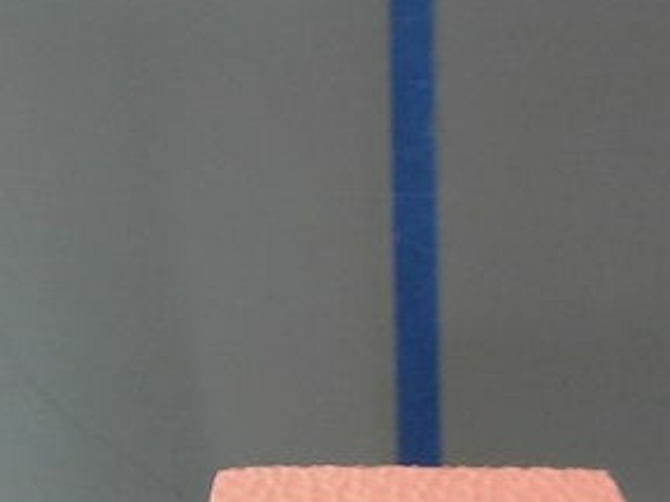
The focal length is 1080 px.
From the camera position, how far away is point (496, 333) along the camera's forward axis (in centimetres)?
23.4

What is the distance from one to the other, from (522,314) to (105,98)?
0.334ft

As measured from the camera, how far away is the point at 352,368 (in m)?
0.236

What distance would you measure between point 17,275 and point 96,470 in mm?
47

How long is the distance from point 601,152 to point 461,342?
50mm

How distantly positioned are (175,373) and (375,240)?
0.053 m

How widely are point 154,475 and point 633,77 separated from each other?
135 millimetres

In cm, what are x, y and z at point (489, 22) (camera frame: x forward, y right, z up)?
(23.3, 3.3, 4.8)

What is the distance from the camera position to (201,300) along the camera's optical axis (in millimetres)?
237

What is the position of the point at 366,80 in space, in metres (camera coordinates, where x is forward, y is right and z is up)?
(0.234, 0.007, 0.036)

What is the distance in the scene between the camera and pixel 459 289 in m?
0.234

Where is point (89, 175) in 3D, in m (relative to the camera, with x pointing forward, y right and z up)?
(0.238, -0.054, 0.016)

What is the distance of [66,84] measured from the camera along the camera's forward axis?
0.238 metres

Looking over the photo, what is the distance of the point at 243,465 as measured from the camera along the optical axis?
9.33 inches

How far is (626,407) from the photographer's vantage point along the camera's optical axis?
232mm

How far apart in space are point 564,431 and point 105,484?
0.102 meters

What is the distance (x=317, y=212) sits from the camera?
9.27 inches

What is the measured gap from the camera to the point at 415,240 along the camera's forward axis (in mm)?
235
